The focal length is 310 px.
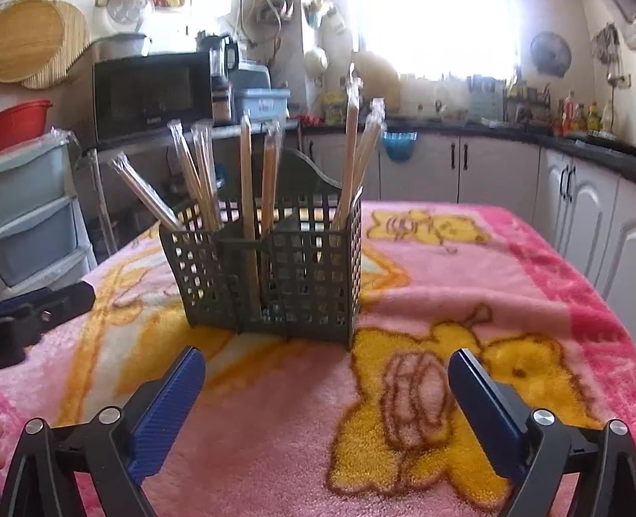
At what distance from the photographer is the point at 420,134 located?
1.366 metres

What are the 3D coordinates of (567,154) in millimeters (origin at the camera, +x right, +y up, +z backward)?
(894, 385, -799)

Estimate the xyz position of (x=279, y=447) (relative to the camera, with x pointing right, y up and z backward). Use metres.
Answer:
(-0.026, -0.122, -0.172)

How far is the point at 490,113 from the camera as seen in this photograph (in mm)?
1560

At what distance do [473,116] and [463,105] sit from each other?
0.100 metres

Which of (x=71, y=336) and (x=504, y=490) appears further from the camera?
(x=71, y=336)

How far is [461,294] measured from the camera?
0.961 ft

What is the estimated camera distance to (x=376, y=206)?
642 mm

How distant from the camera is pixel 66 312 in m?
0.125

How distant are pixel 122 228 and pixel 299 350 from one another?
1066mm

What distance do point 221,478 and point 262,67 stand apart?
182.8cm

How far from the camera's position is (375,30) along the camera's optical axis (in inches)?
69.10

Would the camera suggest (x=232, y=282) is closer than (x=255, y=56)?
Yes

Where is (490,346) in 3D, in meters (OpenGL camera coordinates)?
(0.153, -0.077, -0.236)

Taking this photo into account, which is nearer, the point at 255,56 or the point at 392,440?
the point at 392,440

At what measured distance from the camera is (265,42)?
1625mm

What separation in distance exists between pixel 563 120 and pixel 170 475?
1.957m

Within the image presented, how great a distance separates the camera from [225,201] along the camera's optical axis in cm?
31.2

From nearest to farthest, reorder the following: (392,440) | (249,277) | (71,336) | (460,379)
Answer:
(460,379) < (392,440) < (249,277) < (71,336)

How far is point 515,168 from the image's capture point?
3.991 ft

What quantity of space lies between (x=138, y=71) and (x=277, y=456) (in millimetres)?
1001

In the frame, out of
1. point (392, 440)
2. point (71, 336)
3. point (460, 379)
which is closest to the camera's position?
point (460, 379)

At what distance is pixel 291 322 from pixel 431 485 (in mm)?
178
